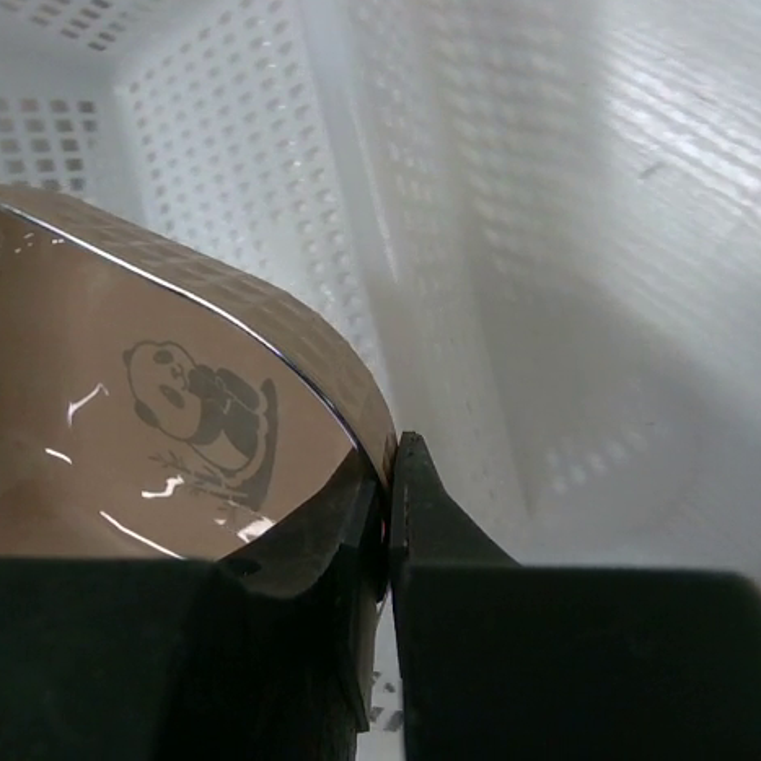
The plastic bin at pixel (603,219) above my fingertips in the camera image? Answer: Yes.
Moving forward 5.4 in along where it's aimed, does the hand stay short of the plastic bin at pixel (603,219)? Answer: No.
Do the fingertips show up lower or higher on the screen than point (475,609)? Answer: Higher.
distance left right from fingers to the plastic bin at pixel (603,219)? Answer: 0.070 m right.
